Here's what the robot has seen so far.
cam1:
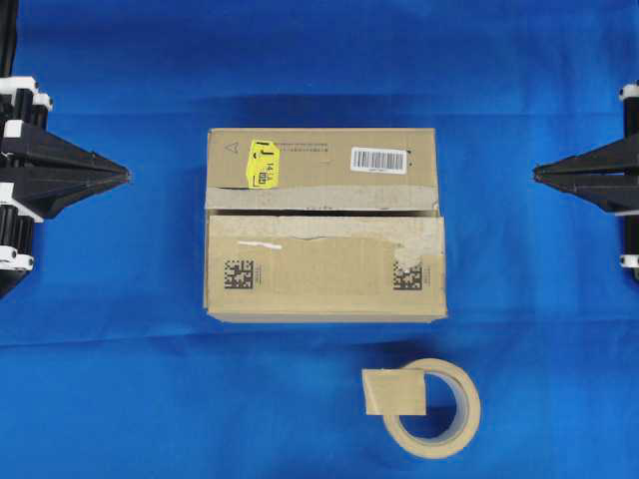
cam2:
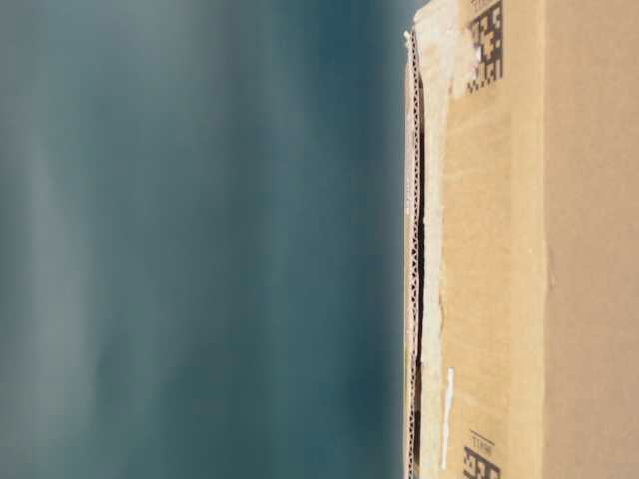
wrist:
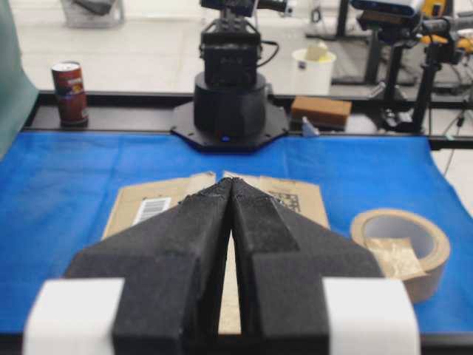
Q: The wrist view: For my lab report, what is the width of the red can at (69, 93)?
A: Looks like 4.9 centimeters.
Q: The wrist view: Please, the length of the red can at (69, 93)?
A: It's about 11.7 centimeters long.
